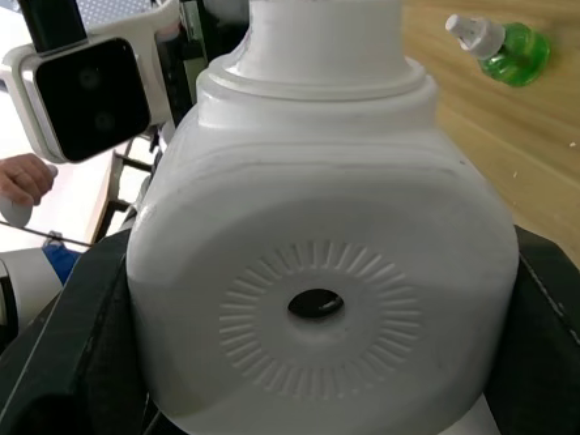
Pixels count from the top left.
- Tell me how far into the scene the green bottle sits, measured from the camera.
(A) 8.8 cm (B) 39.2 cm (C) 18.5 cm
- B
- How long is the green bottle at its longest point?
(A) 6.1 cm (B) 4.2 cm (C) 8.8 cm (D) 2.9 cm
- C
